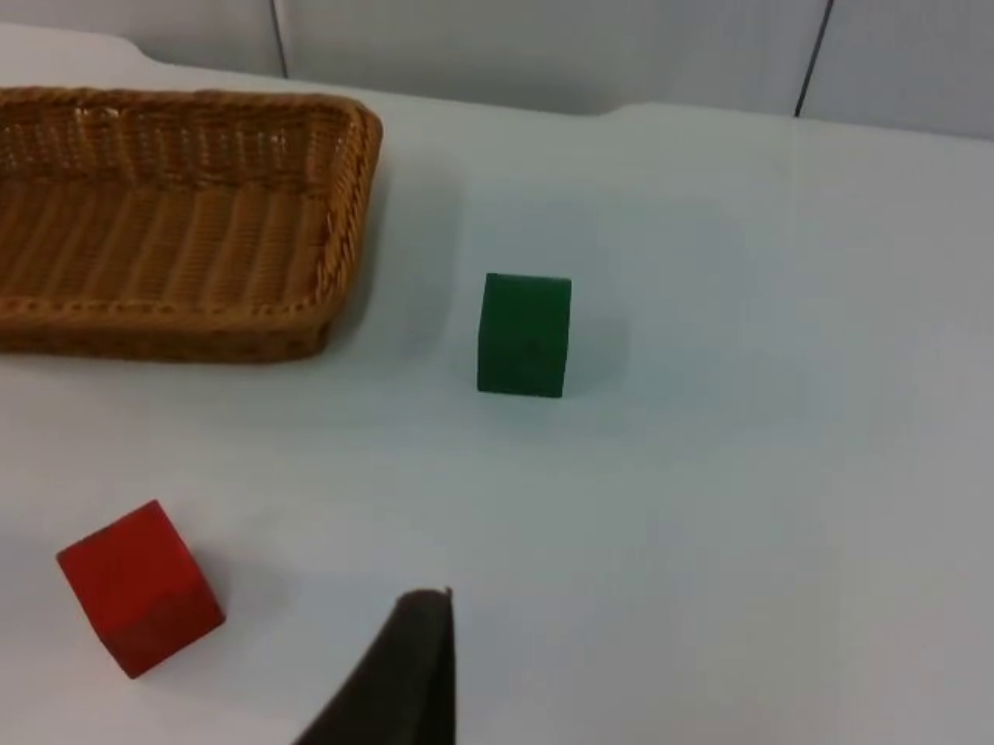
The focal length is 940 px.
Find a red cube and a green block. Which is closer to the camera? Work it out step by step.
Red cube: at (140, 585), depth ≈ 40.9 cm
Green block: at (522, 342), depth ≈ 50.1 cm
Compare the depths: 40.9 < 50.1
Closer: red cube
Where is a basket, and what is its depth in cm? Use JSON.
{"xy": [180, 225], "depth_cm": 60.9}
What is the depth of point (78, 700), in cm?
42.9
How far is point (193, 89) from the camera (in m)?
0.72
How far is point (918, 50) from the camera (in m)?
0.65
